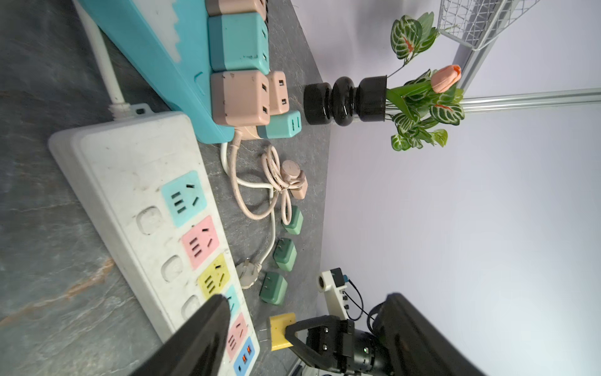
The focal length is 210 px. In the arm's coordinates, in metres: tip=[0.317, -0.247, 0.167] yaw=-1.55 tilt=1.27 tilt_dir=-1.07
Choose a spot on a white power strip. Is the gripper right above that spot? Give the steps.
White power strip: pixel (132, 166)
Going straight down, the gripper lands at: (100, 264)
Error right in the picture: about 0.001 m
Error up in the picture: about 0.061 m
Picture right, in the arm's axes = (cos(yaw), sin(yaw)) = (cos(-1.55), sin(-1.55)) = (0.021, -1.000)
Picture up, in the arm's axes = (-sin(yaw), cos(yaw)) = (1.000, 0.021)
Move = error right * picture right + error up * picture up = 0.001 * (0.021, -1.000) + 0.061 * (1.000, 0.021) = (0.061, 0.000) m
Goal = tip + move = (0.317, -0.247) + (0.061, 0.000) = (0.378, -0.247) m
Distance to move = sqrt(0.061^2 + 0.000^2) = 0.061 m
Lined up (within 0.02 m)? 0.061 >= 0.02, so no
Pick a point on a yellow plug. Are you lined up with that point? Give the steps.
Yellow plug: pixel (280, 321)
Going straight down, the gripper lands at: (100, 264)
Error right in the picture: about 0.190 m
Error up in the picture: about -0.140 m
Picture right, in the arm's axes = (cos(yaw), sin(yaw)) = (cos(-1.55), sin(-1.55)) = (0.021, -1.000)
Picture up, in the arm's axes = (-sin(yaw), cos(yaw)) = (1.000, 0.021)
Move = error right * picture right + error up * picture up = 0.190 * (0.021, -1.000) + (-0.140) * (1.000, 0.021) = (-0.136, -0.193) m
Goal = tip + move = (0.317, -0.247) + (-0.136, -0.193) = (0.181, -0.440) m
Distance to move = sqrt((-0.136)^2 + (-0.193)^2) = 0.236 m
Lined up (within 0.02 m)? 0.236 >= 0.02, so no
